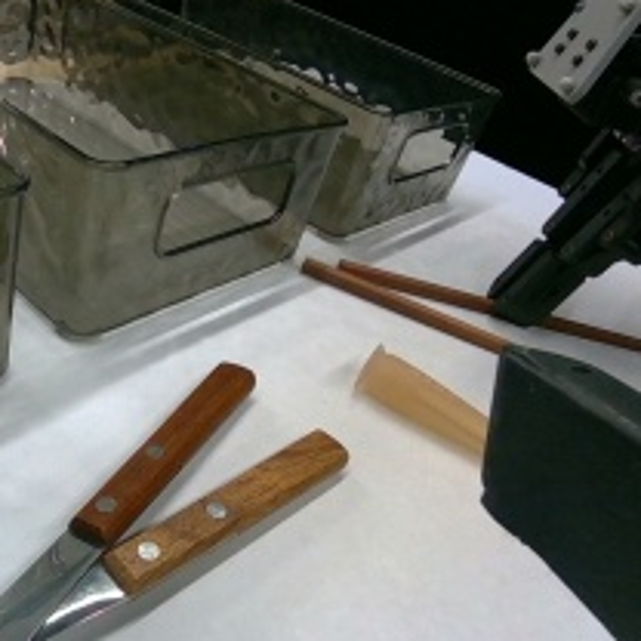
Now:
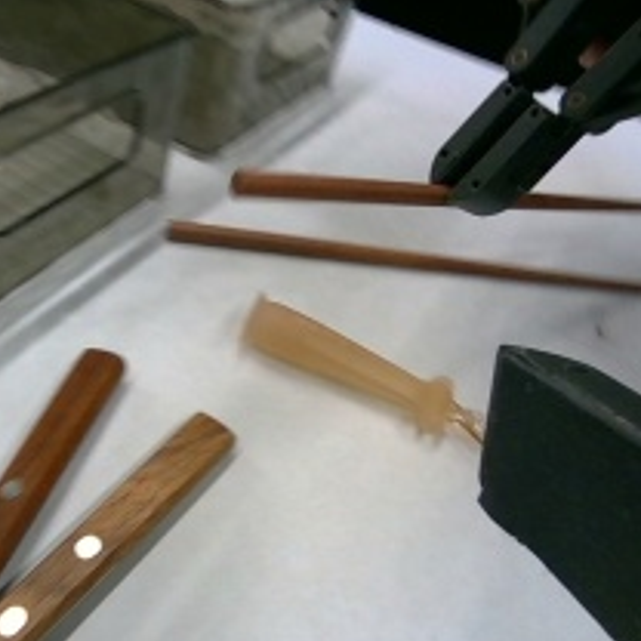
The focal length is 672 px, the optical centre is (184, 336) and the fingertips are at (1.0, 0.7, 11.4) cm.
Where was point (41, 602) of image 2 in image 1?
[174, 543]
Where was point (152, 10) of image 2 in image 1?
[313, 103]
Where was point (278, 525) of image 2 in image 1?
[382, 539]
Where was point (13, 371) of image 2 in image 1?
[154, 371]
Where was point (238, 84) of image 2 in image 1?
[371, 182]
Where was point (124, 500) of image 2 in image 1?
[250, 482]
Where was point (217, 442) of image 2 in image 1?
[333, 455]
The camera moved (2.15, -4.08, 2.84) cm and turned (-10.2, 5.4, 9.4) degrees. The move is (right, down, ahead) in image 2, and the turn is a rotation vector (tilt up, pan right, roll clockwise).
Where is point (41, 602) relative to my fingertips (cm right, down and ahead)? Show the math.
Same point in image 1: (174, 543)
Lens distortion: small
With the camera's turn undone = (174, 543) rotated by (10.2, -5.4, -9.4) degrees = (135, 423)
Parallax in y = 423 - 602 = -179 px
Pixels from centre = 423 - 336 = 87 px
Depth = (focal length · move down - pixels from centre · move ahead) / parallax = (672 · (-4.08) - 87 · 2.84) / (-179) = (-2741.76 - 247.08) / (-179) = -2988.84 / (-179) = 16.7 cm
Right of the camera = (x - centre x) · depth / focal length = (41 - 184) · 16.7 / 672 = -3.6 cm
Down from the camera = (y - centre y) · depth / focal length = (602 - 336) · 16.7 / 672 = 6.6 cm
From the fingertips = (right, down, depth) - fingertips = (-3.6, 6.6, 16.7) - (1.0, 0.7, 11.4) = (-4.6, 5.9, 5.3) cm
Between the fingers? no
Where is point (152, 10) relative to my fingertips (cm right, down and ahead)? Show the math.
Same point in image 1: (313, 103)
Lens distortion: small
With the camera's turn undone = (313, 103) rotated by (10.2, -5.4, -9.4) degrees = (204, -52)
Parallax in y = -52 - 10 = -62 px
Pixels from centre = -52 - 336 = -388 px
Depth = (focal length · move down - pixels from centre · move ahead) / parallax = (672 · (-4.08) - (-388) · 2.84) / (-62) = (-2741.76 - (-1101.92)) / (-62) = -1639.84 / (-62) = 26.4 cm
Right of the camera = (x - centre x) · depth / focal length = (152 - 184) · 26.4 / 672 = -1.3 cm
Down from the camera = (y - centre y) · depth / focal length = (10 - 336) · 26.4 / 672 = -12.8 cm
From the fingertips = (right, down, depth) - fingertips = (-1.3, -12.8, 26.4) - (1.0, 0.7, 11.4) = (-2.3, -13.5, 15.0) cm
Between the fingers? no
